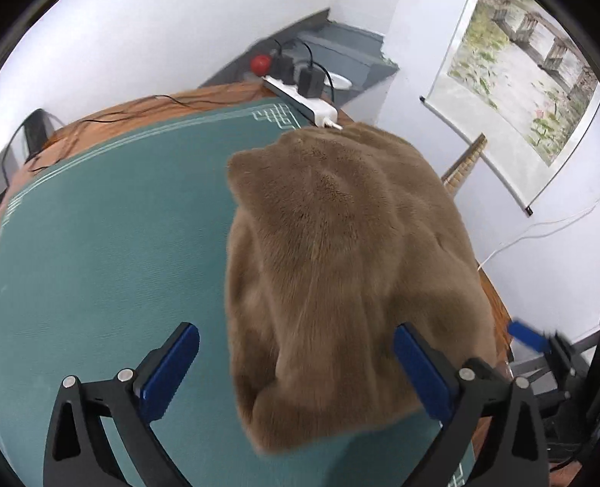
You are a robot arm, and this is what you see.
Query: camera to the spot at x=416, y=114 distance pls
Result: 40.9in
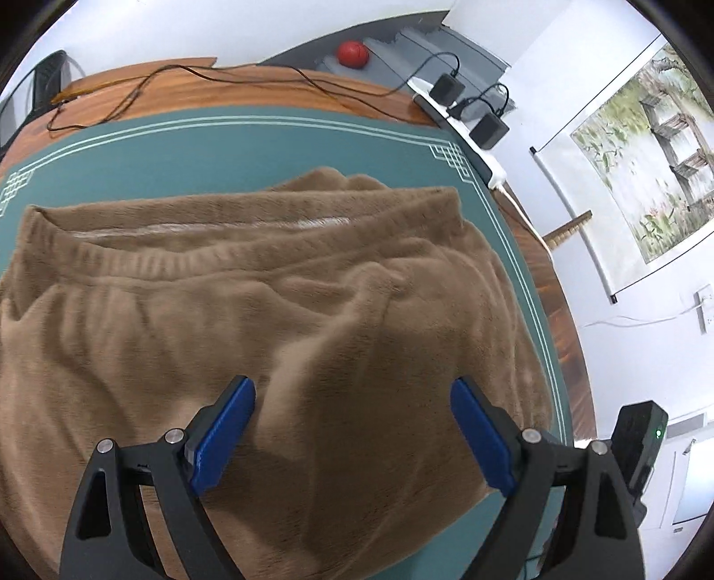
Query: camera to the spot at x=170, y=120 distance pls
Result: 8.3in
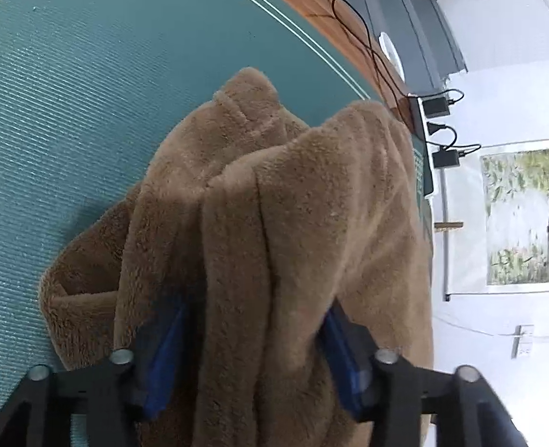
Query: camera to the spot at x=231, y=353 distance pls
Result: 3.3in
